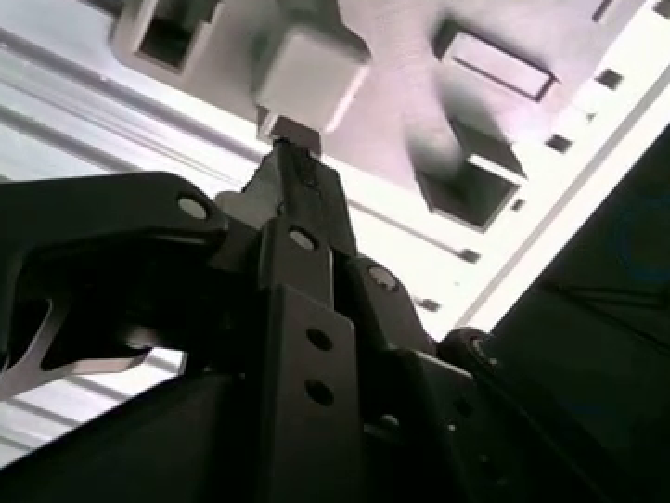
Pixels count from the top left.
Prompt: Compute the depth difference, the spot at pixel (592, 375) minus the tall grey post @ (309, 71). (Unit: mm)
Response: 1316 millimeters

Prompt: How much distance lies between the spot at pixel (550, 192) and the tall grey post @ (309, 71), point to point in mm?
Response: 233 millimeters

Prompt: Estimate depth: the spot at pixel (238, 80). (Unit: mm)
Response: 358 millimeters

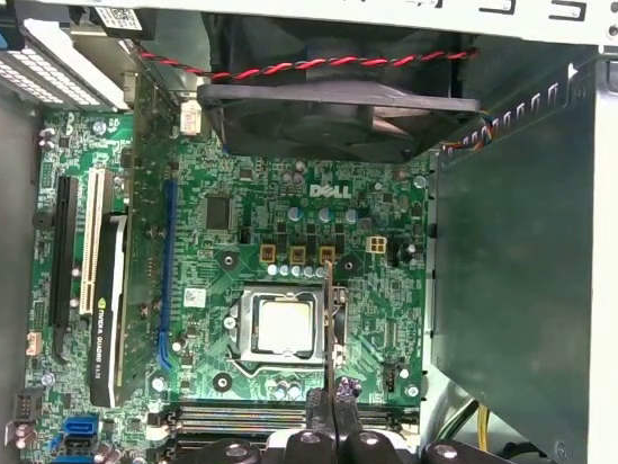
Prompt: How much distance lies between the spot at pixel (160, 308) and the black fan @ (338, 113), point to point in mm?
Response: 159 millimeters

Prompt: Estimate depth: the processor @ (284, 328). (Unit: mm)
Response: 274 millimeters

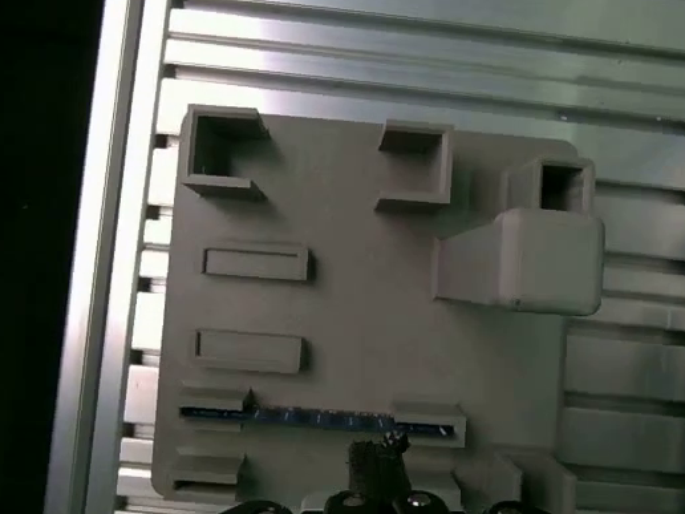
Prompt: How much distance lies between the tall post @ (523, 258) and the ram @ (319, 417), point to point in mm?
Response: 158 millimeters

Prompt: Estimate depth: the grey holder @ (357, 266). (Unit: mm)
Response: 281 millimeters

